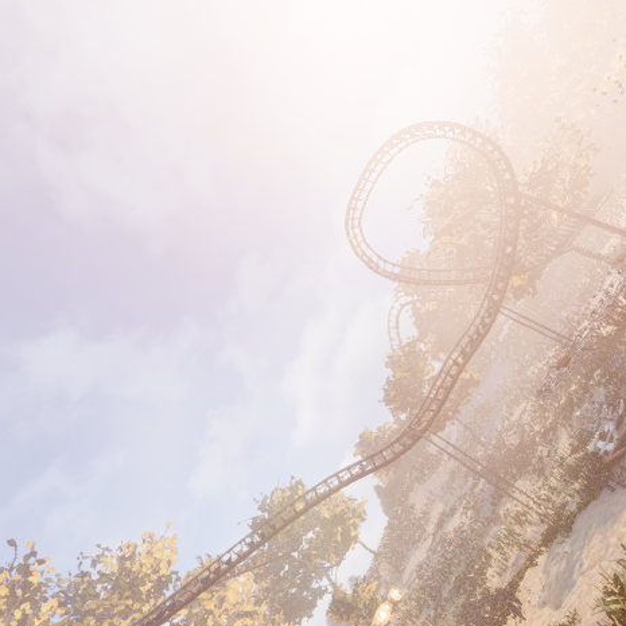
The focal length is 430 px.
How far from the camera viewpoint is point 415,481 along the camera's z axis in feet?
241

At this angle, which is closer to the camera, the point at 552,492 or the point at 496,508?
the point at 552,492

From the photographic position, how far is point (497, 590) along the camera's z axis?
2167 centimetres

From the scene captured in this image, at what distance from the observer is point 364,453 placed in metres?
72.8

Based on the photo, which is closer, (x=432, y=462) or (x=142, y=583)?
(x=142, y=583)

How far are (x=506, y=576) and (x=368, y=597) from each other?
14.8 m

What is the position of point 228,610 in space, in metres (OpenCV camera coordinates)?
(-10.93, 39.34, 56.66)

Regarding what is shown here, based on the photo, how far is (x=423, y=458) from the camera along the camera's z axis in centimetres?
7654

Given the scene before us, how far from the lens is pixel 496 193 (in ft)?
132

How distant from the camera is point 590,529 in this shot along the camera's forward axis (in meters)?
16.6

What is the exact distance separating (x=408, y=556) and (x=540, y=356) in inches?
1234

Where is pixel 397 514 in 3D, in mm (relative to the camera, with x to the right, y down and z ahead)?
(14256, 33364, 69526)

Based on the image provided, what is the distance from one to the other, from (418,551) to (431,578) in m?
12.3

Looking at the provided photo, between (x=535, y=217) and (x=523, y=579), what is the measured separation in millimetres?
28115

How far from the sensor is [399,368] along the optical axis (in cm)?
4808

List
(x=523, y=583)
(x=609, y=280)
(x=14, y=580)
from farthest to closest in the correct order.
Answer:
1. (x=14, y=580)
2. (x=609, y=280)
3. (x=523, y=583)

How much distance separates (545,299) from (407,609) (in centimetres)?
5230

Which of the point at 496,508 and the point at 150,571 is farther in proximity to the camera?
the point at 150,571

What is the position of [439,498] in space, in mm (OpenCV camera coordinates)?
(17528, 25480, 57432)

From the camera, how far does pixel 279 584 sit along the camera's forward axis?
5245 centimetres

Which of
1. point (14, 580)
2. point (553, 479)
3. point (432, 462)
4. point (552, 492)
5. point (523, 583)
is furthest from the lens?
point (432, 462)

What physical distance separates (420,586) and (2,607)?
149ft

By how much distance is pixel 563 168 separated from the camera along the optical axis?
36854 mm
